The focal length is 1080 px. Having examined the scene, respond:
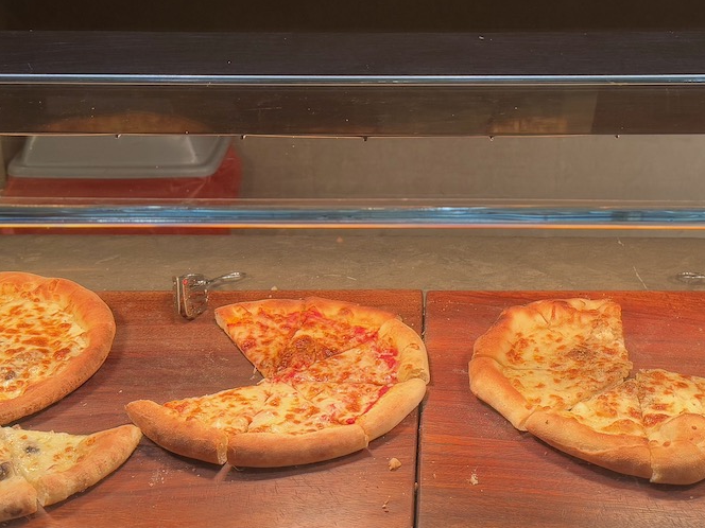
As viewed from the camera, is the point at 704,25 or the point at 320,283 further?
the point at 704,25

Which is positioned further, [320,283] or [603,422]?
[320,283]

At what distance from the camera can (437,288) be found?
1588 mm

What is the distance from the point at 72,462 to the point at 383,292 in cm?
49

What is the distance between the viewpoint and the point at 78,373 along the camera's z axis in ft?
4.65

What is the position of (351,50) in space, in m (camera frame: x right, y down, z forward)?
(0.00, -0.31, 1.56)

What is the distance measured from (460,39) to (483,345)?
492 mm

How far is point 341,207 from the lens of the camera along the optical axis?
3.70 ft

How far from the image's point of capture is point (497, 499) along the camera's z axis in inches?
48.5

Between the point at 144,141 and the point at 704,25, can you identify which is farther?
the point at 704,25

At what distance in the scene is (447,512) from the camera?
1.21m

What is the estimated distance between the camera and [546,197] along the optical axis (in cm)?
112

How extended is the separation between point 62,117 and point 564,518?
2.45 feet

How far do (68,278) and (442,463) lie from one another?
25.8 inches

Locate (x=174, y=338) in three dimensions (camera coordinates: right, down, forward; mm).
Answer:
(-243, 101, 1507)

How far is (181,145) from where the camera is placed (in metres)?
1.21

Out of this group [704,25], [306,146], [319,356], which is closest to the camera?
[306,146]

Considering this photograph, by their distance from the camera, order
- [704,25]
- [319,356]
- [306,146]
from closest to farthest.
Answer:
[306,146]
[319,356]
[704,25]

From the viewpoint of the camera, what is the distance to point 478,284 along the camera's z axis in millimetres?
1602

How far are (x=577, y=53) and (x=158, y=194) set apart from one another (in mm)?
669

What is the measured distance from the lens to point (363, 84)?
1388 mm

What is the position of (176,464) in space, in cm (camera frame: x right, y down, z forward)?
(-21, 24, 131)

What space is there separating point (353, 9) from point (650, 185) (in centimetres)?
345
